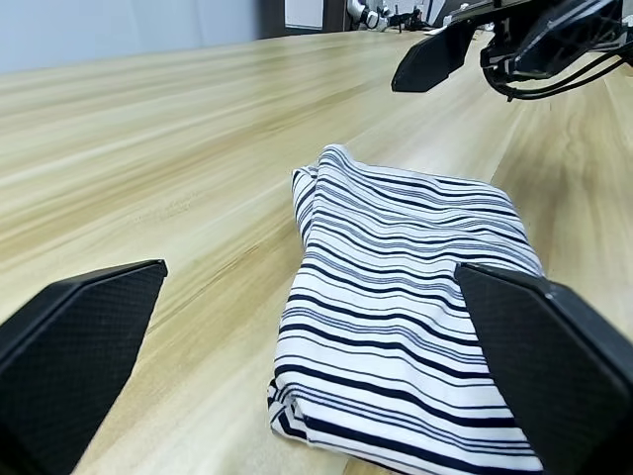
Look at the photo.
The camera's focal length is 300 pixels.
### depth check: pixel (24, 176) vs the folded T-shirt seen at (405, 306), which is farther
pixel (24, 176)

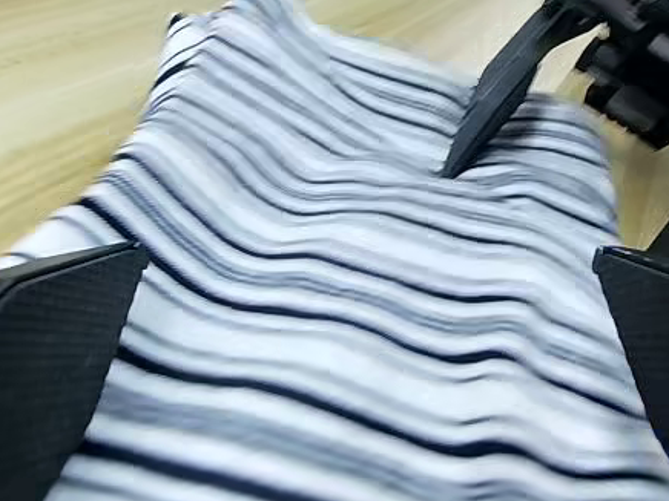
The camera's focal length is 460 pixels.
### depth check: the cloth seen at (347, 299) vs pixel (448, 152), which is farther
pixel (448, 152)

